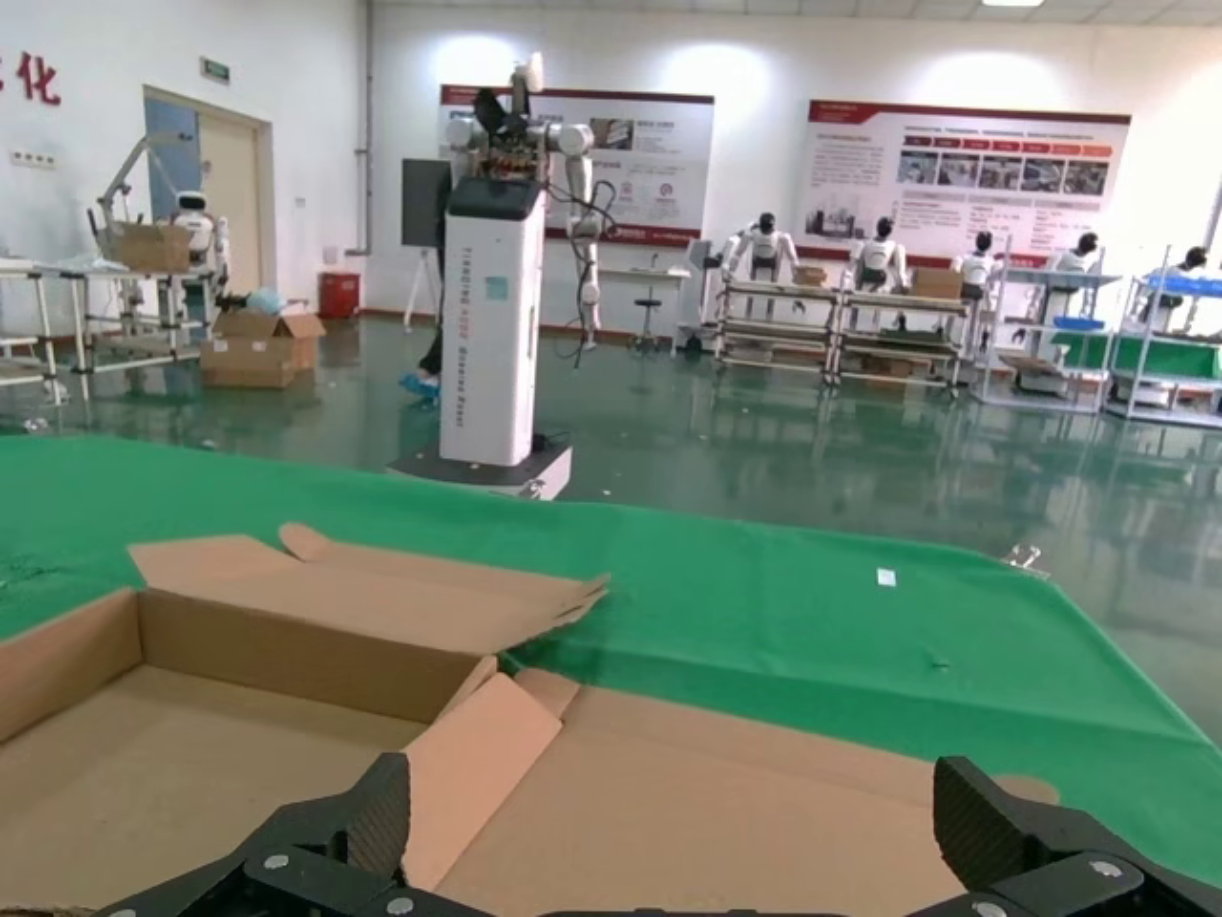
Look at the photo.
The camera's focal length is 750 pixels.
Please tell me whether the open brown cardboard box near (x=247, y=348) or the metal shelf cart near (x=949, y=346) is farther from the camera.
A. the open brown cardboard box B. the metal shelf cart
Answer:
B
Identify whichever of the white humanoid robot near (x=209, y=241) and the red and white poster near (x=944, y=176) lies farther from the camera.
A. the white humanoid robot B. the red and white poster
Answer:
B
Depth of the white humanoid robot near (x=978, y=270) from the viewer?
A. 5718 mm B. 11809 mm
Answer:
A
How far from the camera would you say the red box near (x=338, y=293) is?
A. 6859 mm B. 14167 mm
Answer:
A
